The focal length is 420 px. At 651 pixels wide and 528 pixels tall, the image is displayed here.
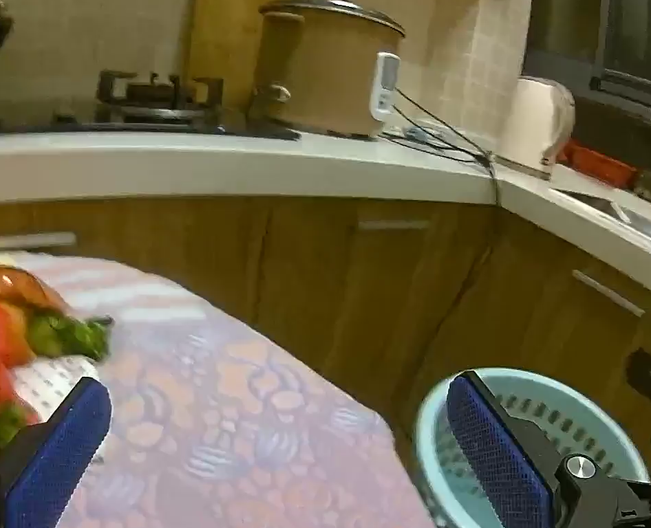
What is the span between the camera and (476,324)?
78.2 cm

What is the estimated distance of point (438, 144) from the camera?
947 mm

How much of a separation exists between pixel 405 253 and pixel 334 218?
0.16 metres

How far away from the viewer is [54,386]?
196mm

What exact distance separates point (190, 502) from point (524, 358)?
67.1 centimetres

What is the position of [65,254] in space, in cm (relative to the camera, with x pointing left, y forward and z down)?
(26.7, 37.8, -1.0)

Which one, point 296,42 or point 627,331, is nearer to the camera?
point 627,331

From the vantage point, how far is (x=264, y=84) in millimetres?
680

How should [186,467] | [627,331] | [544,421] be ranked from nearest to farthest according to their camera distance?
1. [186,467]
2. [544,421]
3. [627,331]

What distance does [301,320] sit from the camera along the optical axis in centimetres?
60.7

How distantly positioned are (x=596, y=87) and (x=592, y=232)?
0.78 meters

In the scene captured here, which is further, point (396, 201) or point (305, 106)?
point (305, 106)

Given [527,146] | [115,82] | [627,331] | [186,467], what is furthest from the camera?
[527,146]

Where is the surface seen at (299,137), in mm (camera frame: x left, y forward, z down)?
(34, 565, -175)

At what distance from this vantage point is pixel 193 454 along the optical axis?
209 mm

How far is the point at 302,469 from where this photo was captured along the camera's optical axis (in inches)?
8.76

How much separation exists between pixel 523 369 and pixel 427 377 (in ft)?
0.73

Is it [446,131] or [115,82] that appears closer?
[115,82]

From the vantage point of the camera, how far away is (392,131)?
100.5 centimetres

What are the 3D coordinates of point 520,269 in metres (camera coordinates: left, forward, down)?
(-0.348, 0.696, 0.009)

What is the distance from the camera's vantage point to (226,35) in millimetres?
831

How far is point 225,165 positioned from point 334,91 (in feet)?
1.02

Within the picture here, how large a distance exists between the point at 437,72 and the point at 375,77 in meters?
0.65
